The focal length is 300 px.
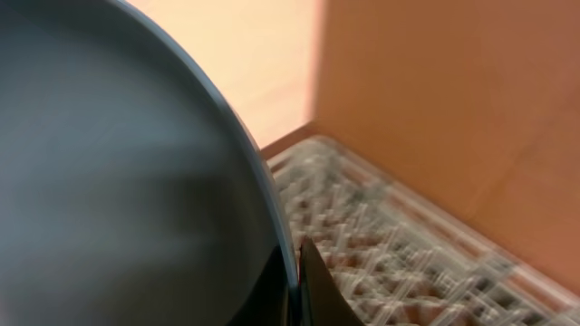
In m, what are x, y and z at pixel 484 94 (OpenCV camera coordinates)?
(0.288, -0.098, 0.426)

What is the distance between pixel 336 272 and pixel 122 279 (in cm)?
36.0

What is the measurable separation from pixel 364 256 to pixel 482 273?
17.3cm

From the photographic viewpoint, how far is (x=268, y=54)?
21.27 inches

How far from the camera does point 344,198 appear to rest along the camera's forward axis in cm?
53.6

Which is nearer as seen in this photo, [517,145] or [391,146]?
[517,145]

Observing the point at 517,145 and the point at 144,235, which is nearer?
the point at 144,235

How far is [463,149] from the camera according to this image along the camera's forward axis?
0.489m

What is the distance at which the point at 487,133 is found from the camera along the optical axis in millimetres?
451

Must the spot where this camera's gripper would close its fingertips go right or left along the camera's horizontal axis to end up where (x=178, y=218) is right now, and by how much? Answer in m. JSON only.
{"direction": "left", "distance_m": 0.050}

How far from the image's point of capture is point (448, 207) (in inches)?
22.23

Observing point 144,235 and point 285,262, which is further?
point 144,235

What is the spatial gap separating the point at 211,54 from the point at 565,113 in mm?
494

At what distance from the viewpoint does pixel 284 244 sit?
0.081 m

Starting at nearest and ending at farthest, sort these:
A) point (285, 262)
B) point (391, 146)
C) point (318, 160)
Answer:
point (285, 262) < point (318, 160) < point (391, 146)

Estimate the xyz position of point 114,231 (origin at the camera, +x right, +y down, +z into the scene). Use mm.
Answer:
(-85, 34, 144)

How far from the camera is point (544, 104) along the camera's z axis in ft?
1.264

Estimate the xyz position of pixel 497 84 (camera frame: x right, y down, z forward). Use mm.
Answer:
(295, -108, 410)

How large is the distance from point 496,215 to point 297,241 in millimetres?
347

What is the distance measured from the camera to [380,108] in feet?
1.850

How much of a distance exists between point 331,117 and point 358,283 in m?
0.365

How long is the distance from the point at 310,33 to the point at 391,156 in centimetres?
29.6

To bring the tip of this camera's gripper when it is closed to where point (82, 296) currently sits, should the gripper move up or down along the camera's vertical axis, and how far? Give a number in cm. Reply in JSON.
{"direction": "down", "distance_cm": 3.2}

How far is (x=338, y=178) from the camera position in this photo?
1.774 ft

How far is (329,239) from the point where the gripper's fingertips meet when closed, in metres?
0.408

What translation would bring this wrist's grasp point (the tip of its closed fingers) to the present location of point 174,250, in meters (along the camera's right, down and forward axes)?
(-0.052, 0.007, 0.042)

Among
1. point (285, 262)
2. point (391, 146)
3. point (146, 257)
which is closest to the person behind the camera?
point (285, 262)
